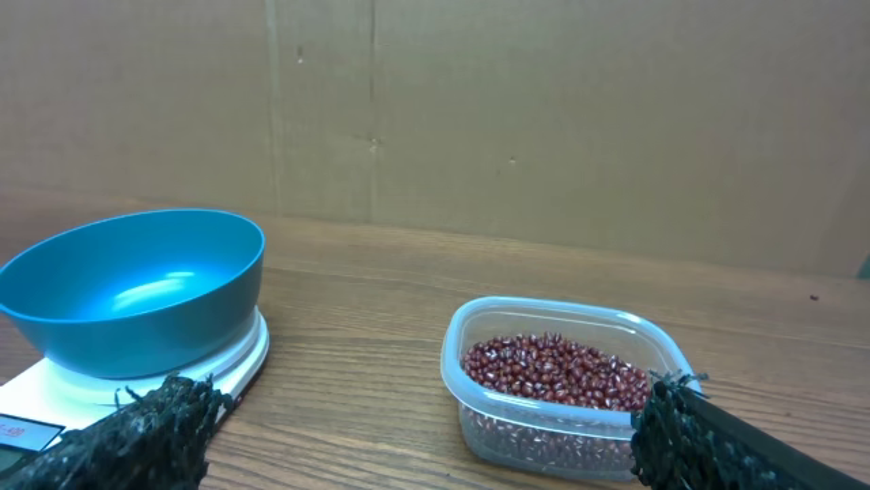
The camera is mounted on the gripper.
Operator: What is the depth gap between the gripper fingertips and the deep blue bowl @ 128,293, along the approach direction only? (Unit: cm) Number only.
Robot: 24.8
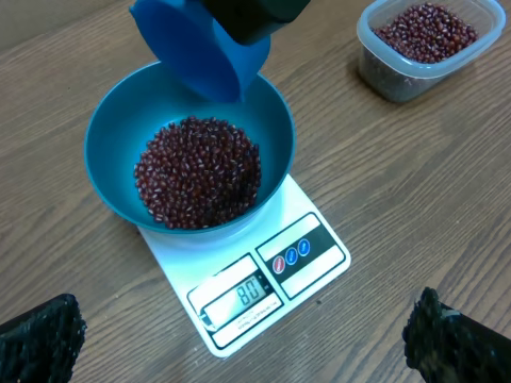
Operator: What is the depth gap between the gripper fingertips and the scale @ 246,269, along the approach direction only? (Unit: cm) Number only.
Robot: 17.9
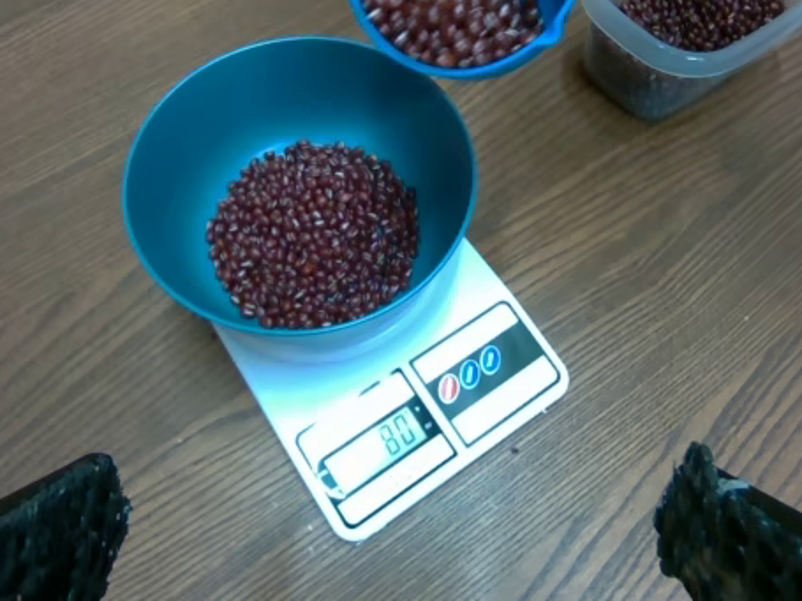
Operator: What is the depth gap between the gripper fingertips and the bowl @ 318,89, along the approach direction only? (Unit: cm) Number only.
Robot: 27.0
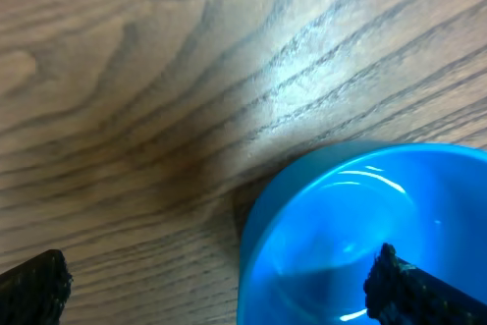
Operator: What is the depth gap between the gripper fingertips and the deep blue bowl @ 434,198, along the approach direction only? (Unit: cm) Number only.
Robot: 2.4
